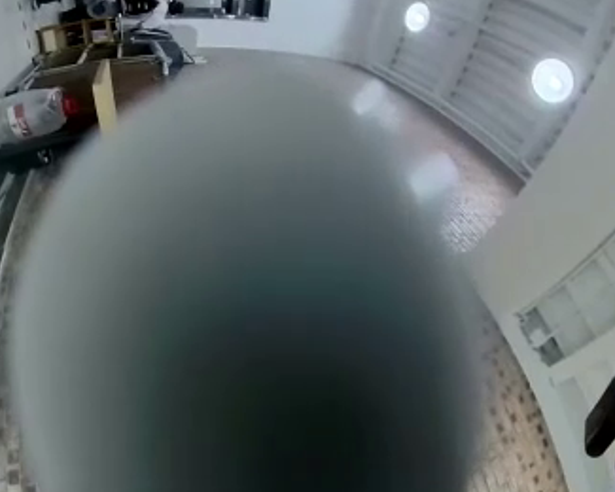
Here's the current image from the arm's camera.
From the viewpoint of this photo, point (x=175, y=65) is 2.9 m away.
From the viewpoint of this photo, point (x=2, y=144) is 1.0 m away.
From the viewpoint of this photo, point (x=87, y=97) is 1.3 m away.
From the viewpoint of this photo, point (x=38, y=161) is 1.3 m away.
